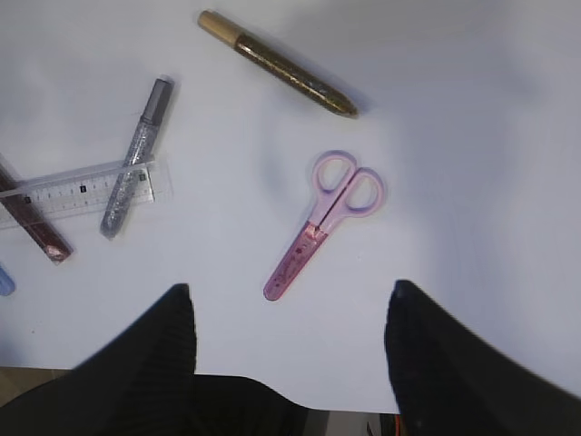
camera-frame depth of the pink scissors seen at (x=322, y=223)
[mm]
321 mm
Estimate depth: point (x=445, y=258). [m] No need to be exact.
0.31 m
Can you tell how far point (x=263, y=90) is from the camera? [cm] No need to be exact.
32 cm
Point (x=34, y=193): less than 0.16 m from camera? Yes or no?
no
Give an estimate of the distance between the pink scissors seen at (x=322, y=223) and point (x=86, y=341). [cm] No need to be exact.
23 cm
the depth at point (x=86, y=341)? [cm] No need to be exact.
38 cm
